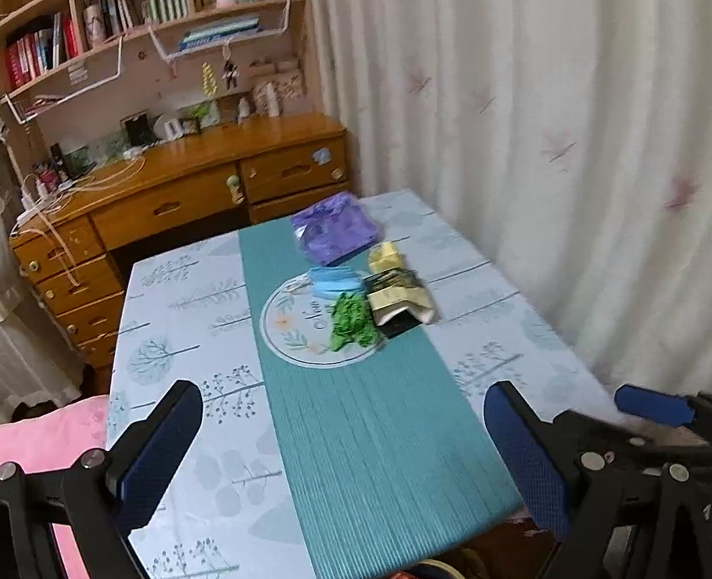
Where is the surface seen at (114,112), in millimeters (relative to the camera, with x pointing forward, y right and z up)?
(1063, -972, 719)

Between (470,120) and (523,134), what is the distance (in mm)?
165

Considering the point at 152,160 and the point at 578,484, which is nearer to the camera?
the point at 578,484

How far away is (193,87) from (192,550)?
4.892 feet

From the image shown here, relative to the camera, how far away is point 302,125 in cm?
109.1

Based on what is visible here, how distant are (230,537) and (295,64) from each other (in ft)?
4.771

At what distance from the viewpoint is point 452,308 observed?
52.4cm

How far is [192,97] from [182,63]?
16.1cm

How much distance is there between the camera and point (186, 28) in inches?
33.01

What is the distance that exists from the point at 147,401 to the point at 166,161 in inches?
33.56

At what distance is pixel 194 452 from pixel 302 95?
1299mm

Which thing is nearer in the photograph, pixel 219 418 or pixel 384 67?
pixel 219 418

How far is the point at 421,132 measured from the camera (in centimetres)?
73.0

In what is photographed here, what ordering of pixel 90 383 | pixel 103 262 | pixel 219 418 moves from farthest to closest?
pixel 90 383 → pixel 103 262 → pixel 219 418

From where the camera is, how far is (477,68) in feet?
1.631

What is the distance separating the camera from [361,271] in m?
0.599

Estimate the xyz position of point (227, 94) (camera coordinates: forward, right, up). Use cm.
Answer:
(122.8, -51.8, 79.9)

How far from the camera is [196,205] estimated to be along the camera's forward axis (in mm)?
966

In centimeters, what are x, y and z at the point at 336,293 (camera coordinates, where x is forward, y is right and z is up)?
(54.3, -2.9, -0.6)

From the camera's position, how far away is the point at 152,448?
76mm

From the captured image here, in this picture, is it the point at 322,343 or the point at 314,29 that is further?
the point at 314,29

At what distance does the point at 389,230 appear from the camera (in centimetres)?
68.7

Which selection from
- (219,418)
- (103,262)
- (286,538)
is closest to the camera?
(286,538)
